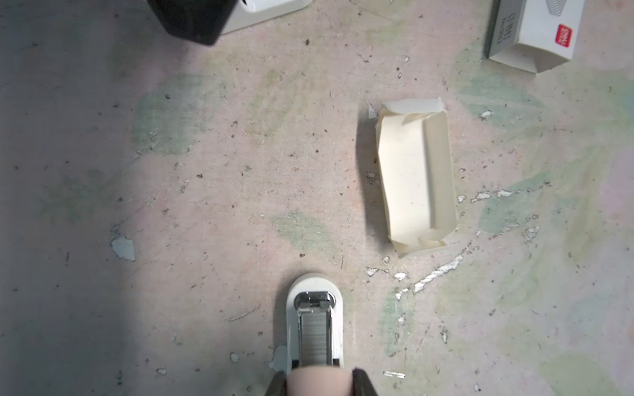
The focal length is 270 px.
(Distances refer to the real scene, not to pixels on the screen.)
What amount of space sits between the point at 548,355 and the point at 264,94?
0.209 m

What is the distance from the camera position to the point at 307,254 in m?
0.135

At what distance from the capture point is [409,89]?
0.472 feet

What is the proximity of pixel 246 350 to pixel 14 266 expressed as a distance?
0.113 metres

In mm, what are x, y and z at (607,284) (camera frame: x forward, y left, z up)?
(152, -172, -48)

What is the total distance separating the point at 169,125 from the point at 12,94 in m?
0.067

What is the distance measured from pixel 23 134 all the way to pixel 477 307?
238mm

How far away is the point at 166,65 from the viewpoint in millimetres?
133

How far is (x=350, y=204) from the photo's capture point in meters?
0.138

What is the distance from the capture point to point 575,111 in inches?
6.04

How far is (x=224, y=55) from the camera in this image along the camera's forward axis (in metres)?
0.135

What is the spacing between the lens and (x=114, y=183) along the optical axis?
0.128m

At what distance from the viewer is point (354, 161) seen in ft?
0.457

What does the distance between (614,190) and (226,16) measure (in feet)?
0.705

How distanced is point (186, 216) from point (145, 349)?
0.064 m

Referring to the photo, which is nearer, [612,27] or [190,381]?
[190,381]

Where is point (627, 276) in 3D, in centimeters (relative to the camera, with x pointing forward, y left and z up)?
(15.3, -18.4, -4.3)

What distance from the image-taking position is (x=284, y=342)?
13.2 cm

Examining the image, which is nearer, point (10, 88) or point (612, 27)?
point (10, 88)

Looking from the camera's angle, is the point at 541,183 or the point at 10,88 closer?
the point at 10,88

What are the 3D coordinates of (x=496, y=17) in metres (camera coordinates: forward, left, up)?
(0.150, -0.095, 0.087)
